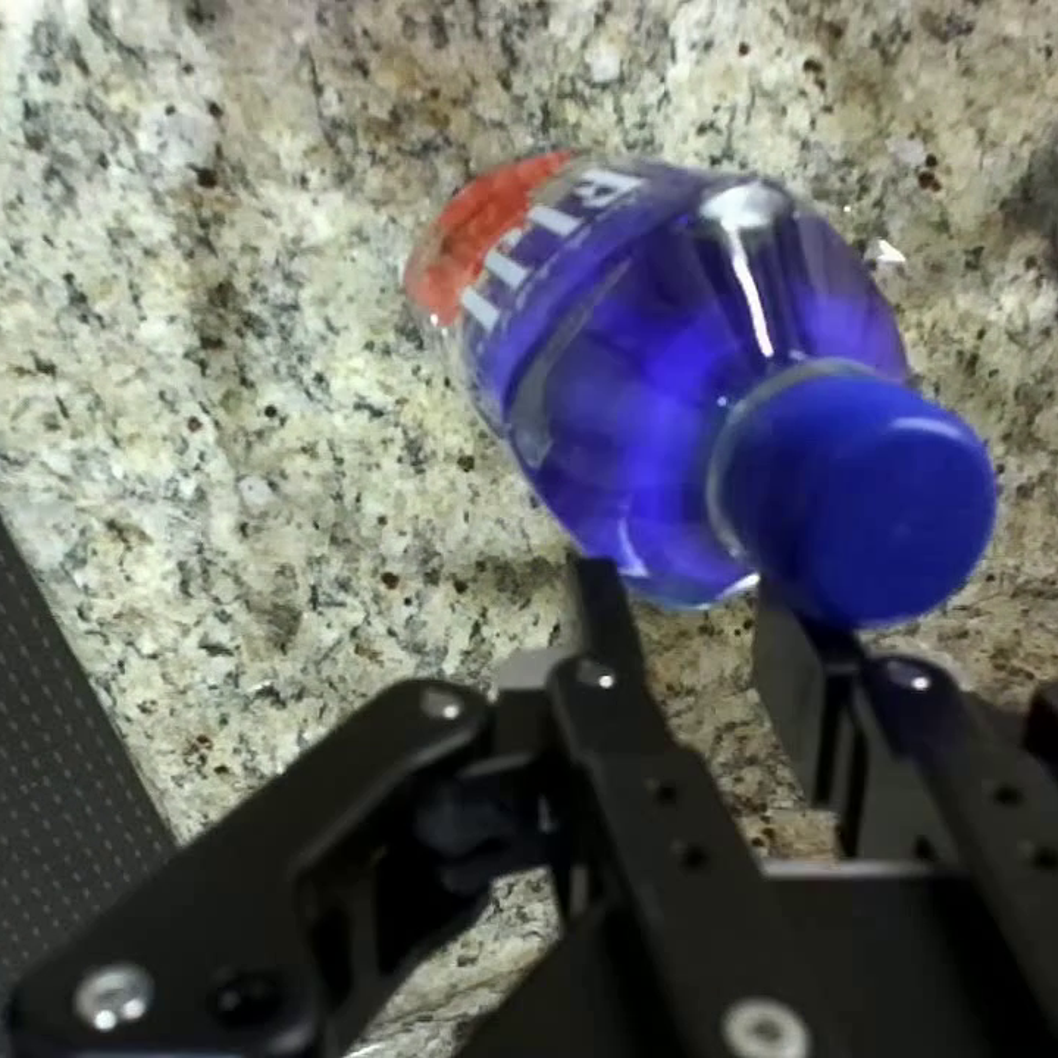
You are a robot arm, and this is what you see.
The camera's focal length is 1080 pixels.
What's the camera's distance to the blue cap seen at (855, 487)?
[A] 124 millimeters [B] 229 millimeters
[A]
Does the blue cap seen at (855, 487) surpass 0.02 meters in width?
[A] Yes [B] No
[A]
